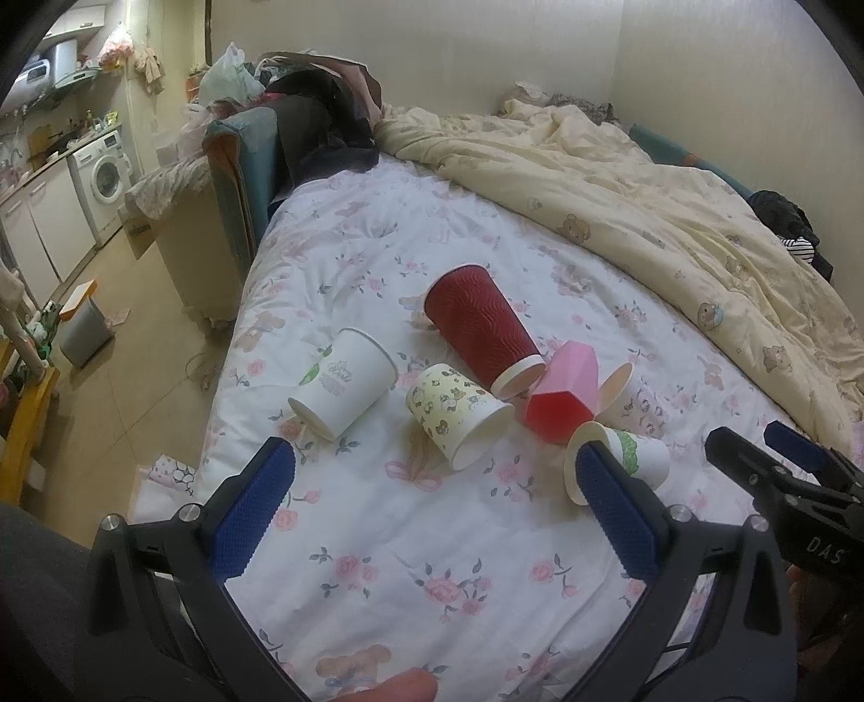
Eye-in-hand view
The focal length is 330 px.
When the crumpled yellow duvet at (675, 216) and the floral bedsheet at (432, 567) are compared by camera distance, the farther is the crumpled yellow duvet.
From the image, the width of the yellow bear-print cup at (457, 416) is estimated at 6cm.
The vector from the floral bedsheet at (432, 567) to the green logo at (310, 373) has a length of 18cm.
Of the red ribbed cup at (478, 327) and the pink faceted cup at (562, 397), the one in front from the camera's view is the pink faceted cup.
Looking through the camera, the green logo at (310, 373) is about 26cm away.
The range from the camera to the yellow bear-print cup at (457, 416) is 24cm.
